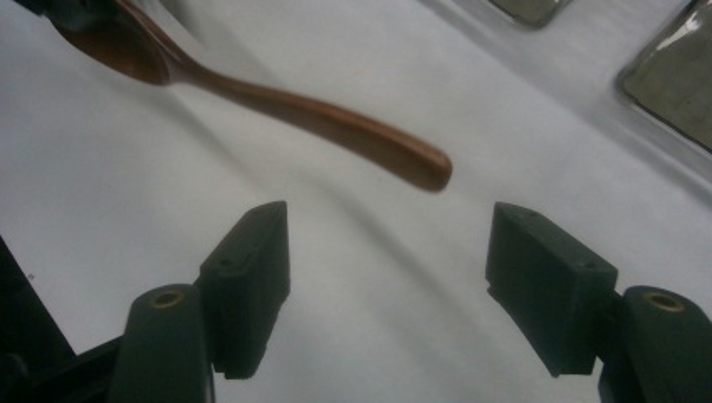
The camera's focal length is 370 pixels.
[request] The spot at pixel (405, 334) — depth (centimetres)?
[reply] Around 15.5 cm.
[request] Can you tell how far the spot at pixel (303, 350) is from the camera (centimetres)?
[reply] Around 15.6 cm.
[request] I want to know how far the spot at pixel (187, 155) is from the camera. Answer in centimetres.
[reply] Around 18.3 cm.
